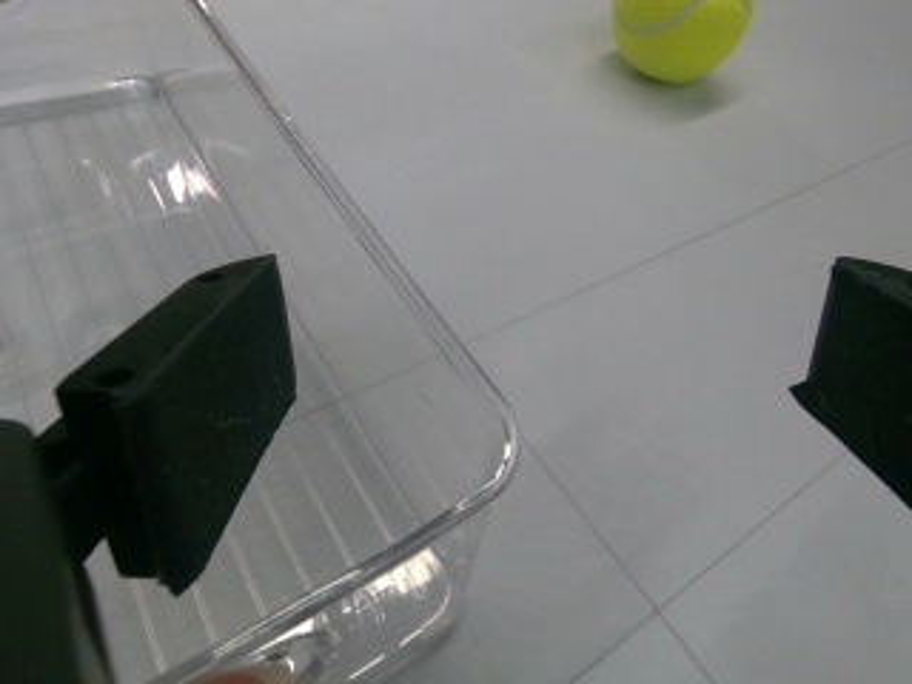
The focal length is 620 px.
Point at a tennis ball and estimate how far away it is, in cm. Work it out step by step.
Location: (679, 35)
Edge pixels: (617, 41), (739, 41)
Size in the image = 739 - 617 = 122 px
Actual size ≈ 5.7 cm
Depth = focal length × actual size / size in the image = 620 × 5.7 / 122 = 29.0 cm
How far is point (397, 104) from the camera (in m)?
0.271
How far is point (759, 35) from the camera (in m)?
0.373
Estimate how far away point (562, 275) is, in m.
0.215
